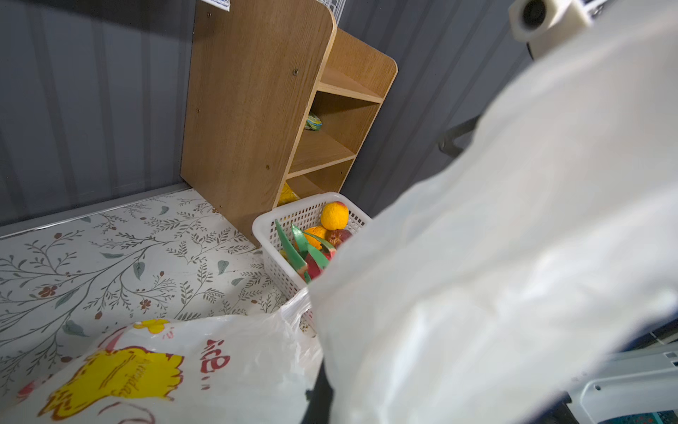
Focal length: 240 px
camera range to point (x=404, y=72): 604 millimetres
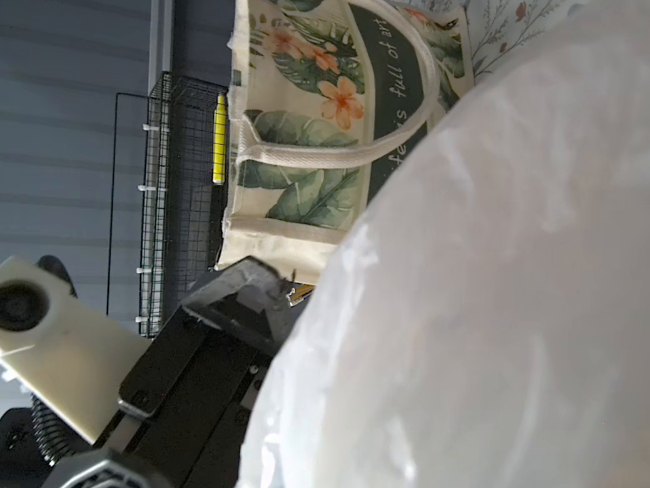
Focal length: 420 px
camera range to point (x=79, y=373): 214 millimetres
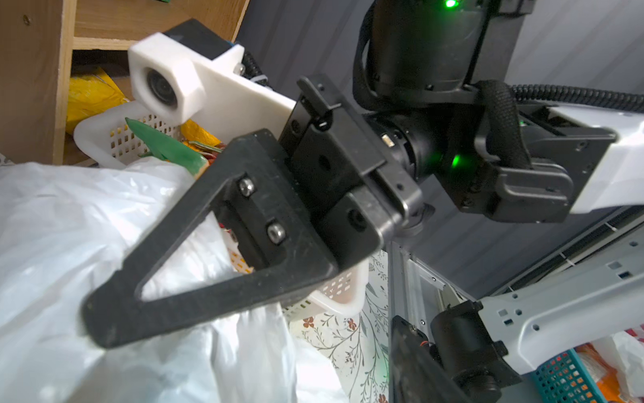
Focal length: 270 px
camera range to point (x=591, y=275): 296 millimetres
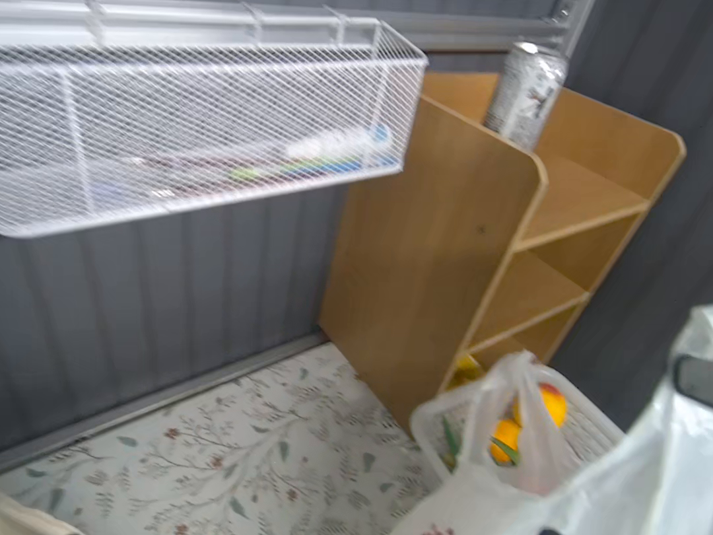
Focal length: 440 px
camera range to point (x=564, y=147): 733 millimetres
